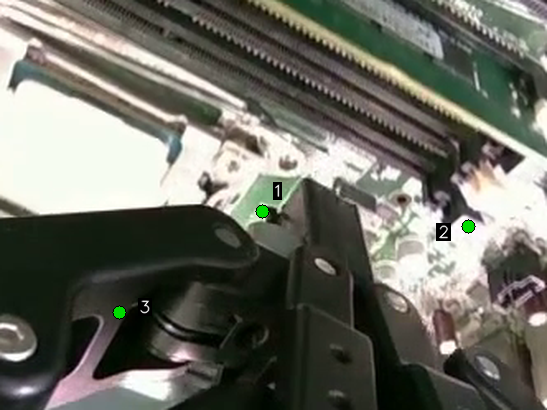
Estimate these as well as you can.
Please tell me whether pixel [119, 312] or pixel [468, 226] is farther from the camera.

Pixel [468, 226].

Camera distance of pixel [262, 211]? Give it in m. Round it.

0.18 m.

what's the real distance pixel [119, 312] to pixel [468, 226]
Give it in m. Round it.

0.09 m.

